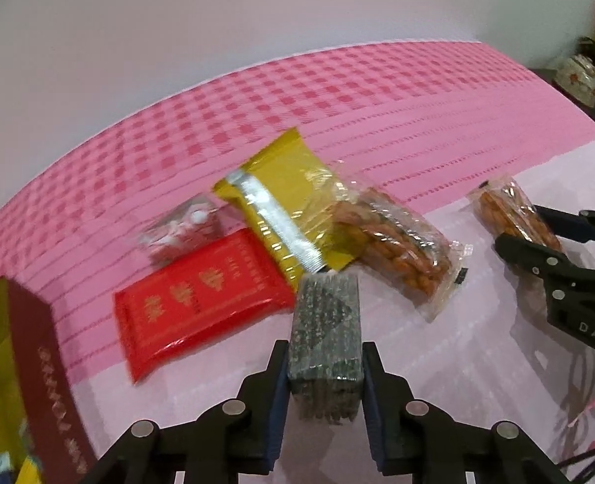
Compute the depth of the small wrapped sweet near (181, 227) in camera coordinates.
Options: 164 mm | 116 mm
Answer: 164 mm
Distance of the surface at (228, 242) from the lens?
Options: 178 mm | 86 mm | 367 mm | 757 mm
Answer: 178 mm
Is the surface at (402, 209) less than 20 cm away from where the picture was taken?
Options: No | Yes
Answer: Yes
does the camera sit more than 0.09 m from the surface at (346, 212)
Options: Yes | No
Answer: Yes
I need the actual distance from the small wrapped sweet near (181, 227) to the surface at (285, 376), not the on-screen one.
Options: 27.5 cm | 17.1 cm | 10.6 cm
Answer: 10.6 cm
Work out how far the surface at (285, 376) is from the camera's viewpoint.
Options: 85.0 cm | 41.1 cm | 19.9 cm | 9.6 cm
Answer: 9.6 cm
